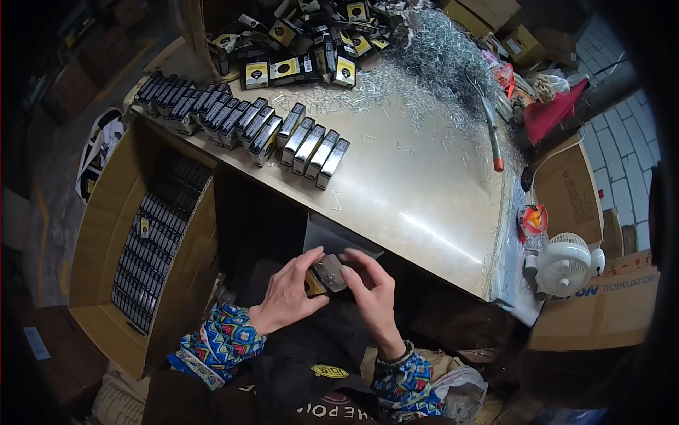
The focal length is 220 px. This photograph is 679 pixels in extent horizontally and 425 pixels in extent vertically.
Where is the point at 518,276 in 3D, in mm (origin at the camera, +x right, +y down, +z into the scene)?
(528, 176, 447)

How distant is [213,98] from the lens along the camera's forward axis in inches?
11.41

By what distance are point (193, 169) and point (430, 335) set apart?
1092 mm

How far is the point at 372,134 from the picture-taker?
16.07 inches

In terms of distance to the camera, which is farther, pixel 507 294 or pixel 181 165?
pixel 181 165

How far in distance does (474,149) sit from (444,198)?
20.9 centimetres

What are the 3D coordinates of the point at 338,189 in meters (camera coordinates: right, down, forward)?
(0.004, -0.044, 0.367)

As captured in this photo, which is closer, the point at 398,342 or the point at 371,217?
the point at 398,342

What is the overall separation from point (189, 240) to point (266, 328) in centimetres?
22.9

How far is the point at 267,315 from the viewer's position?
0.976 ft

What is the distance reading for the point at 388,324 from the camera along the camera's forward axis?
0.930 ft

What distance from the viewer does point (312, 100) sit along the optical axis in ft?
1.287

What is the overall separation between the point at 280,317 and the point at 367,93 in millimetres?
471

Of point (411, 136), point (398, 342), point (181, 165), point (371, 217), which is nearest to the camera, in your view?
point (398, 342)

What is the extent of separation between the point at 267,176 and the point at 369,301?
25.2 centimetres

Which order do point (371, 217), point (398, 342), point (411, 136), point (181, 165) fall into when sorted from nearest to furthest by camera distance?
point (398, 342) → point (371, 217) → point (411, 136) → point (181, 165)

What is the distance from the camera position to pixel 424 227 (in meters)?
0.394

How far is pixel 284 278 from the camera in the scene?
1.003 ft

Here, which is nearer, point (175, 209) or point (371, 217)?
point (371, 217)

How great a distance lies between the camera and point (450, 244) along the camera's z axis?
1.321 ft

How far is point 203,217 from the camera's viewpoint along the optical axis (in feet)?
1.274

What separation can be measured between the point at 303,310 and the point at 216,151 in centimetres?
30.5

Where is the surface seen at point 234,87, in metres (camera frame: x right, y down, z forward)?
(-0.212, -0.267, 0.360)
